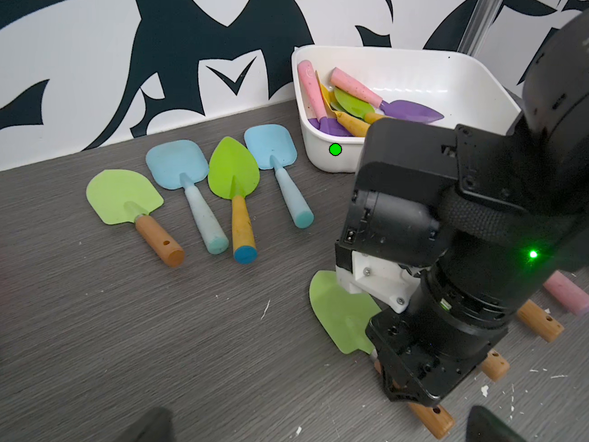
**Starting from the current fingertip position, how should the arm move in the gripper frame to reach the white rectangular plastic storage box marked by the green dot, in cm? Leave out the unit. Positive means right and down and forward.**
(3.1, -2.3, 35.9)

